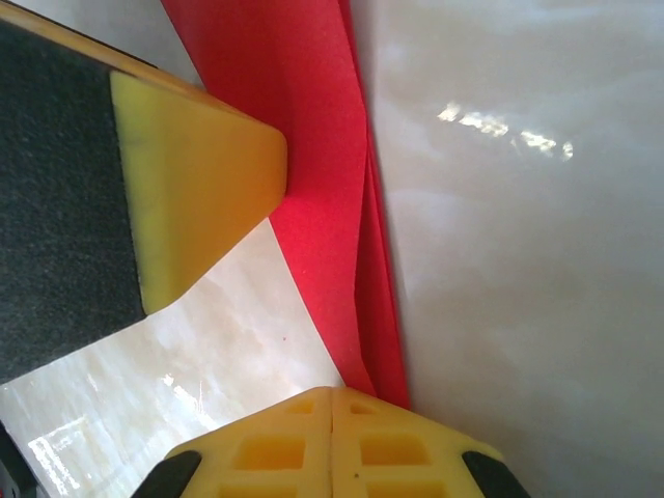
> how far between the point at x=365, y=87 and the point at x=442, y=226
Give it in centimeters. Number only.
2.9
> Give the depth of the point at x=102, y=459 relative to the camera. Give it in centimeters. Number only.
19.2
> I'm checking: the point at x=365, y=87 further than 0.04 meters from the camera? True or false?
true
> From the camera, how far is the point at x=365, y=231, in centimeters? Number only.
7.8
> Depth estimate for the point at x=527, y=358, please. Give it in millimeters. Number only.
67
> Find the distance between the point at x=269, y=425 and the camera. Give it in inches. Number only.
2.8
